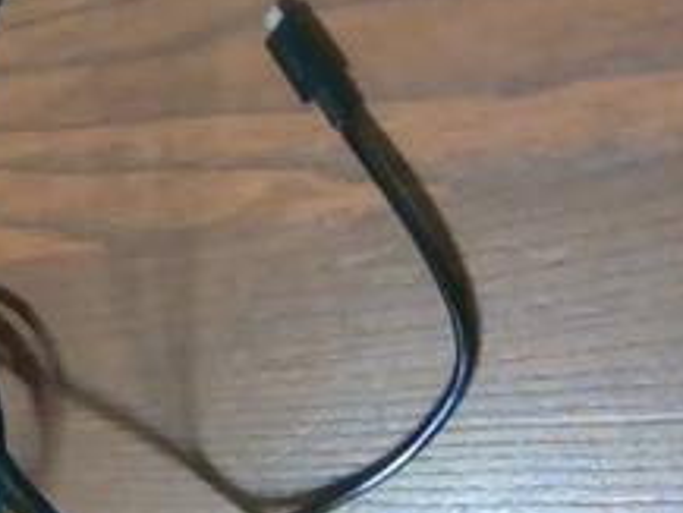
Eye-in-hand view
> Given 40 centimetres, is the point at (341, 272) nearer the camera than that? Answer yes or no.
yes
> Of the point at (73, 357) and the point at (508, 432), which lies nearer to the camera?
the point at (508, 432)
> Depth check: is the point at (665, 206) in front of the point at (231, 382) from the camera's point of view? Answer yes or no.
yes
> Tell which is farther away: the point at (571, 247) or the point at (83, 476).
the point at (83, 476)
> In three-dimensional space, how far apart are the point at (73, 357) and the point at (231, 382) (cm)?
5.3 centimetres
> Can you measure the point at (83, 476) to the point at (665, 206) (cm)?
17.7 centimetres
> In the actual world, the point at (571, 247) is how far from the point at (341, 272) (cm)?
5.6 centimetres
